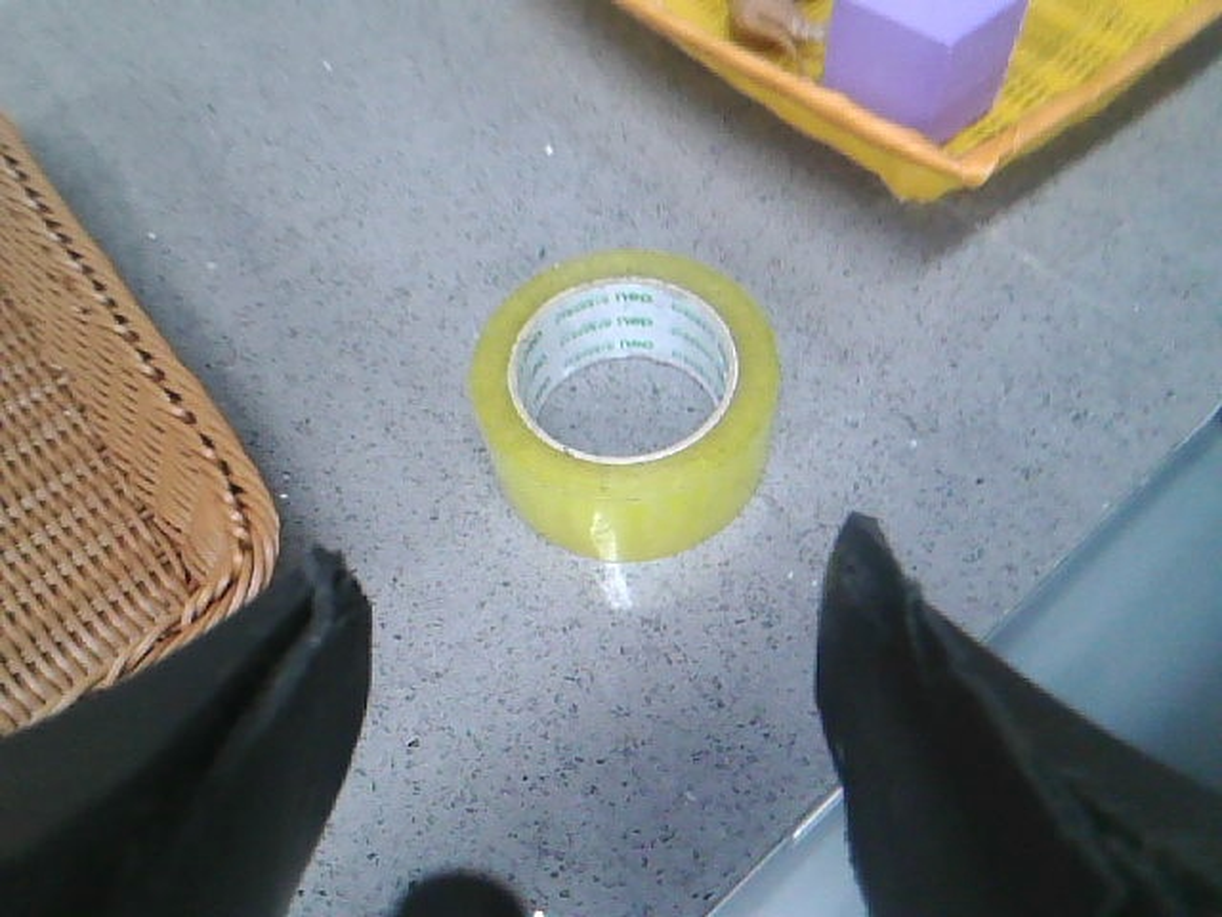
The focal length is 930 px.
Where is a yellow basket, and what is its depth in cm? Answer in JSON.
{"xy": [1083, 48], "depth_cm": 46.4}
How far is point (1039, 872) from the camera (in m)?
0.07
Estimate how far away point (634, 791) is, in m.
0.30
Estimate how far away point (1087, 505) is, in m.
0.34
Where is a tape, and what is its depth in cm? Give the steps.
Pixel: (621, 304)
Endpoints: (591, 257), (675, 553)
Span in the image = √((675 - 591)² + (553 - 257)²) = 308 px
Actual span ≈ 11.7 cm
Depth = focal length × actual span / span in the image = 930 × 11.7 / 308 = 35.3 cm
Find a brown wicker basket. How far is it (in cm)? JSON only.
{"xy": [138, 514], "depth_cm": 34.9}
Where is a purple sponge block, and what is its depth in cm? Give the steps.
Pixel: (923, 62)
Endpoints: (825, 71), (1005, 71)
Span in the image = 1005 - 825 = 180 px
Actual span ≈ 7.7 cm
Depth = focal length × actual span / span in the image = 930 × 7.7 / 180 = 39.8 cm
